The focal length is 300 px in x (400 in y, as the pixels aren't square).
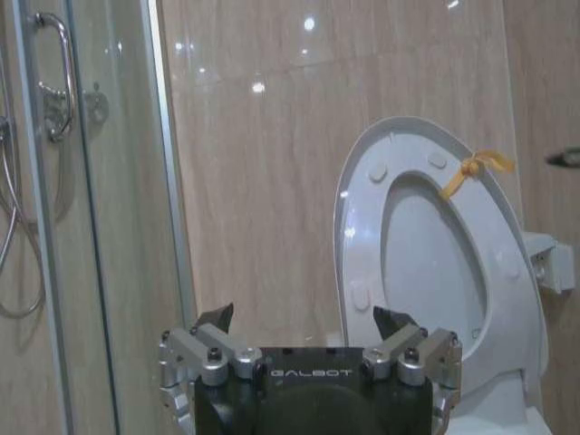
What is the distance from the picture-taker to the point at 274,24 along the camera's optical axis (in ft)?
3.022

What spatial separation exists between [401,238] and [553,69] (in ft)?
1.957

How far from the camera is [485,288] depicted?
1.928 feet

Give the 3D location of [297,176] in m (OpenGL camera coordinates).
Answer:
(0.021, 0.106, -0.916)

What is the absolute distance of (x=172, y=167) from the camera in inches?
34.46

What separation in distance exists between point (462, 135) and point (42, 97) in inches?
41.68

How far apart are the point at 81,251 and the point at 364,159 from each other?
56.5cm

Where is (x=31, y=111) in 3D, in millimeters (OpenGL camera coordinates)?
(-393, 126, -443)

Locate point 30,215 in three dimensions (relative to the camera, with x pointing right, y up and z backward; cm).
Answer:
(-78.5, 1.5, -88.3)

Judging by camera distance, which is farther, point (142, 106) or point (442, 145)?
point (142, 106)

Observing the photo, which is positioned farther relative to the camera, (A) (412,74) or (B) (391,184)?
(A) (412,74)

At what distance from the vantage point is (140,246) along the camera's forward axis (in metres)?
0.671

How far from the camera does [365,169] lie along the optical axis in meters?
0.658

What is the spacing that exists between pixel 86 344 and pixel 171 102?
621 millimetres

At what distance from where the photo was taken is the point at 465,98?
3.062 ft

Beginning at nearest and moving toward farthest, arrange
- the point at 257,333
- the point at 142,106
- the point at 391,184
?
1. the point at 391,184
2. the point at 142,106
3. the point at 257,333

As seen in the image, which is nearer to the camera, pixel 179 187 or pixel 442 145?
pixel 442 145

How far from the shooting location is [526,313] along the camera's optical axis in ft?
1.803

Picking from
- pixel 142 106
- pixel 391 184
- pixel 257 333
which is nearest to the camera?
pixel 391 184

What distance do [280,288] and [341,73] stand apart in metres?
0.540

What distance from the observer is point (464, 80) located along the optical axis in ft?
3.058

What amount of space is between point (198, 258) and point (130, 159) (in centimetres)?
31.5

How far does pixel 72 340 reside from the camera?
1.388 ft
